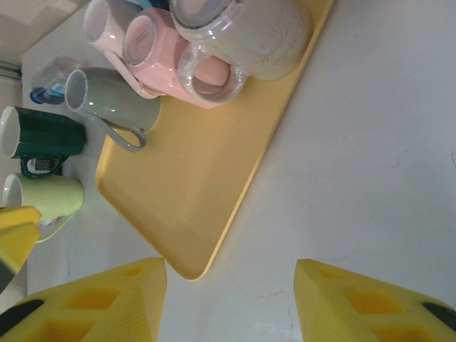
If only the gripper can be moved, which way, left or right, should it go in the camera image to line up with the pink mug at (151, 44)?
Left.
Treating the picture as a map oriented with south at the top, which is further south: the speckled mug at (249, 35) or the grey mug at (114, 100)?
The speckled mug.
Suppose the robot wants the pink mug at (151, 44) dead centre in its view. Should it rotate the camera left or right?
Left.
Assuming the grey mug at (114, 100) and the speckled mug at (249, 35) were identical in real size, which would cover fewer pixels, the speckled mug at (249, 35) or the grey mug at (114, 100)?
The grey mug.
